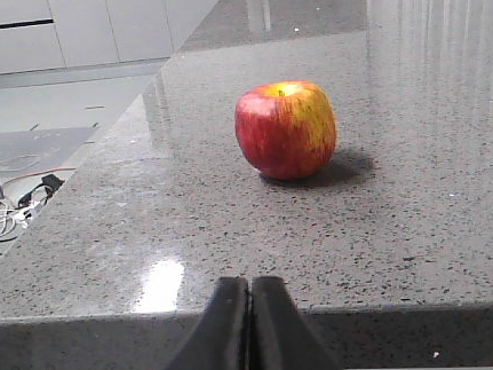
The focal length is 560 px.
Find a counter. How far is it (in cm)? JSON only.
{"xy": [480, 230], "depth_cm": 31.5}
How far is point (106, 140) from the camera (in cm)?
52.8
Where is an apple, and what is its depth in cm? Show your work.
Location: (286, 130)
Endpoints: (235, 136), (335, 124)
Span in the image = √((335 - 235)² + (136 - 124)²) = 101 px
Actual span ≈ 6.9 cm
Depth = focal length × actual span / span in the image = 560 × 6.9 / 101 = 38.3 cm
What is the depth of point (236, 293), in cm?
11.1
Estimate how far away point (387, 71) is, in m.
0.61
